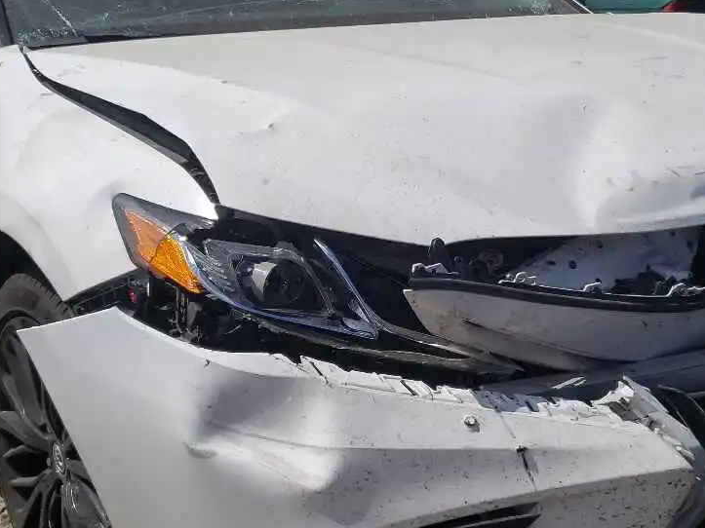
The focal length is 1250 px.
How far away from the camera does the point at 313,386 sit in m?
1.82

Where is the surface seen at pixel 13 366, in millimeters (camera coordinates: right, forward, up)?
(-682, 2553, -209)

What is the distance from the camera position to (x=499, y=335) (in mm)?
1891

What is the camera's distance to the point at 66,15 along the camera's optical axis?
281 cm

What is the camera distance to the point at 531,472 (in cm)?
177

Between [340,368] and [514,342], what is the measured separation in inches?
10.6

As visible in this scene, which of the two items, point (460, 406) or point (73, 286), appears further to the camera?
point (73, 286)

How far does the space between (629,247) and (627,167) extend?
13cm

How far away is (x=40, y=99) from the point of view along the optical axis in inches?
95.6

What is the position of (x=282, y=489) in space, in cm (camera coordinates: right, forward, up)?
(-10, 181, -33)

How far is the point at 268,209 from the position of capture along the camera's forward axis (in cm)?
195

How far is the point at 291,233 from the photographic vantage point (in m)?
1.97

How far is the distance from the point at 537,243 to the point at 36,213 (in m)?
0.91

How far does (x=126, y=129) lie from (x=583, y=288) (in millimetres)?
851

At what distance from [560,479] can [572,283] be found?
0.34 metres

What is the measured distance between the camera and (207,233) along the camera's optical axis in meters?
1.97

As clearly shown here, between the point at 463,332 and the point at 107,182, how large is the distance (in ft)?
2.21

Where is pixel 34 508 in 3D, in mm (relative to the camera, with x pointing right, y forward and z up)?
(-652, 2592, -503)

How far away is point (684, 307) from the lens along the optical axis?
6.36 ft
